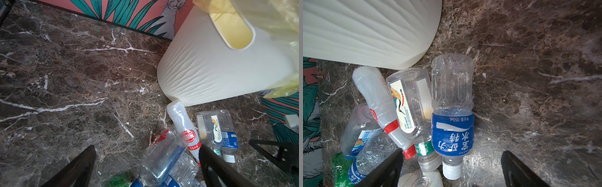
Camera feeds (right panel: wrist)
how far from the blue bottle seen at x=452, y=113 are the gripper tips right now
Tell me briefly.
About 4.7 cm.
